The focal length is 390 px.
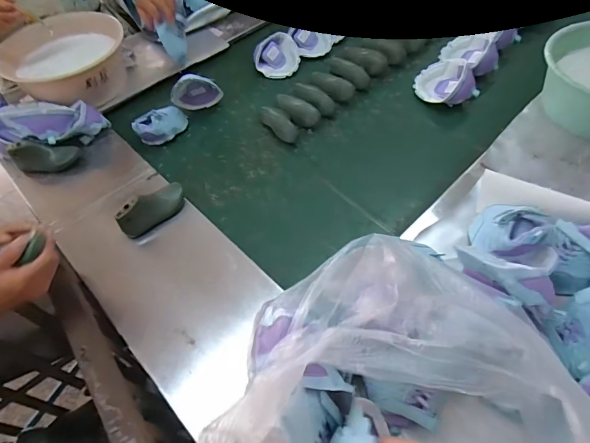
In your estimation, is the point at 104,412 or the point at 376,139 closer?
the point at 104,412

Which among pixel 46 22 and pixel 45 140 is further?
pixel 46 22

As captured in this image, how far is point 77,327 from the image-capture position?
0.587 meters

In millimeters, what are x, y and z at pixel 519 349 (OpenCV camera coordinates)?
(186, 106, 321)

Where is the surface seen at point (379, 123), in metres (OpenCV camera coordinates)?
(0.202, -0.236, 0.929)

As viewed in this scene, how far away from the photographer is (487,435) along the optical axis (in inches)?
20.46

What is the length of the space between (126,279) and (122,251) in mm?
57

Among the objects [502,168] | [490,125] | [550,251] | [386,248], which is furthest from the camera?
[490,125]

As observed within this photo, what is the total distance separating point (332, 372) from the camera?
472 mm

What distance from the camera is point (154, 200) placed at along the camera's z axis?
0.741 m

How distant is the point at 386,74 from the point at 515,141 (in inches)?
15.24

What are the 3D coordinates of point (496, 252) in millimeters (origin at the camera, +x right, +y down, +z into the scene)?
(324, 49, 622)

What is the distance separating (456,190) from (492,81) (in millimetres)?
427

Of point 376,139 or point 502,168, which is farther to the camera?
point 376,139

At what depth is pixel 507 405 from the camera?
518mm

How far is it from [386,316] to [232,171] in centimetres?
58.5

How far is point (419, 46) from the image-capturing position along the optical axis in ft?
3.486

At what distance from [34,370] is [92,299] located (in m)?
0.329

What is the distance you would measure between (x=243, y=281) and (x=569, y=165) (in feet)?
2.306

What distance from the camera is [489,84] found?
39.63 inches

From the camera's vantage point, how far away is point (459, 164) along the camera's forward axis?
2.718ft

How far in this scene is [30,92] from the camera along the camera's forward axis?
0.973 metres

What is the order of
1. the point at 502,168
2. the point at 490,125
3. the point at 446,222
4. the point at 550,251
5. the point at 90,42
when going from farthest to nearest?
the point at 90,42 > the point at 490,125 > the point at 502,168 > the point at 446,222 > the point at 550,251
